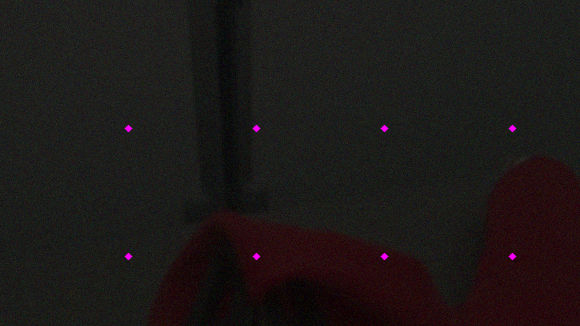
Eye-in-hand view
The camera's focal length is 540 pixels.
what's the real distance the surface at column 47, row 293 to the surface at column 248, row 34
roughly 402 mm
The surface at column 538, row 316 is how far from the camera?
It's 250 mm away.
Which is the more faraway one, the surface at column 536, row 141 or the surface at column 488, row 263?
The surface at column 536, row 141 is further away.
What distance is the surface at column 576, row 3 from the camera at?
Approximately 756 mm.
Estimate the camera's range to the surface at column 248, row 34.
About 644 mm.
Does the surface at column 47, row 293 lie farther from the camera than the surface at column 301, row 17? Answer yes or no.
No.
